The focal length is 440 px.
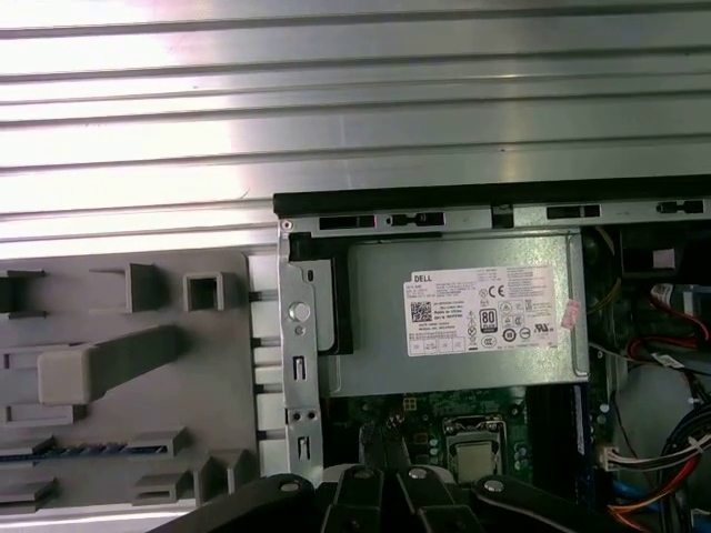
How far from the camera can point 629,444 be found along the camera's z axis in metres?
0.356

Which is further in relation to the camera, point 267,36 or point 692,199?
point 267,36

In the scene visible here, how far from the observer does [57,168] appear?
0.377 meters

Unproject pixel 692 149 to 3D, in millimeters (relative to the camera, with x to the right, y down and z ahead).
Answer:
(302, -110, 387)

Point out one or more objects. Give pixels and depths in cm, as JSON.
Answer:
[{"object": "power supply", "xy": [456, 317], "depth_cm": 22.2}]

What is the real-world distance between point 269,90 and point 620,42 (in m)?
0.315

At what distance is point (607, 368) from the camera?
14.54 inches

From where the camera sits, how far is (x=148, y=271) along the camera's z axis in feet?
1.173

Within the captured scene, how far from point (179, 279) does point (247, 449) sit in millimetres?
154

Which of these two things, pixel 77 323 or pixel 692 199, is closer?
pixel 692 199

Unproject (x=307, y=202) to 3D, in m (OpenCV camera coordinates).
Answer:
(-0.022, -0.033, 0.209)

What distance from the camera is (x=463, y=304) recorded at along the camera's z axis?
22.2cm

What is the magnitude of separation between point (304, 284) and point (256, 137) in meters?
0.220

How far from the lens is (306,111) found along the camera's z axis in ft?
1.252

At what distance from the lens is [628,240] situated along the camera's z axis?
0.742 ft

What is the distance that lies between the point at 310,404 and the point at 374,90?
0.286 metres

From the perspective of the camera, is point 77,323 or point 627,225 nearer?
point 627,225

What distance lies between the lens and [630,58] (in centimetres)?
38.8
